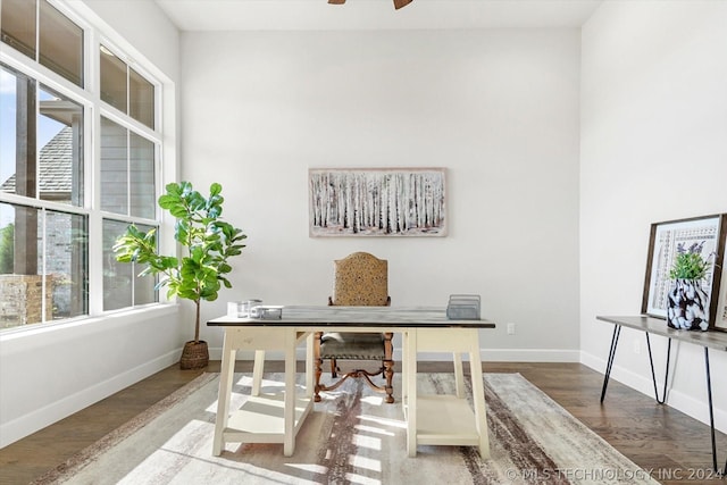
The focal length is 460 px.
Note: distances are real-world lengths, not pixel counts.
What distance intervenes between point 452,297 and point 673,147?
81.2 inches

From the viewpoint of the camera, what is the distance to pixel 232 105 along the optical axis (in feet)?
15.9

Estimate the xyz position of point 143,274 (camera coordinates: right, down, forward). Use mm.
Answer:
(-1855, 268, 3918)

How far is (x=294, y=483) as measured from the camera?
212 centimetres

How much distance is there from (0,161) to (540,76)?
4.61 meters

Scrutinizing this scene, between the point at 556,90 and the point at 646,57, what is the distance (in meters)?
1.22

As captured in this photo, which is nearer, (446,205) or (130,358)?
(130,358)

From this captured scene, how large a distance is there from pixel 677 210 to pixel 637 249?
1.79 feet

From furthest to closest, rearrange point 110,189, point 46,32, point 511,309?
1. point 511,309
2. point 110,189
3. point 46,32

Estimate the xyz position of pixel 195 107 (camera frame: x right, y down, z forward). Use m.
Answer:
(-1.76, -1.42, 4.88)

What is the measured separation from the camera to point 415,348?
7.90 feet

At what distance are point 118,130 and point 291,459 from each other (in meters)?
3.15

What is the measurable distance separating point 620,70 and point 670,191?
4.23ft

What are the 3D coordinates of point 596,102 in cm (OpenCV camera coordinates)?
(221, -132, 439)

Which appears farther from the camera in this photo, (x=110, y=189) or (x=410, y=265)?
(x=410, y=265)

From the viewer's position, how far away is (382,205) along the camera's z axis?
472cm

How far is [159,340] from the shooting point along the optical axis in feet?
14.3

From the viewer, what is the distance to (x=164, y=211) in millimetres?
4707

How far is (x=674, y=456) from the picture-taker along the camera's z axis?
2418mm

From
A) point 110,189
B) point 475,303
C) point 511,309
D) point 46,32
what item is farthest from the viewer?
point 511,309

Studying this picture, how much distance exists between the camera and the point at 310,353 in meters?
3.29

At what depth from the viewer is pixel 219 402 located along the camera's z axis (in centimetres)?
243

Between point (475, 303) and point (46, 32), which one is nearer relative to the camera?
point (475, 303)
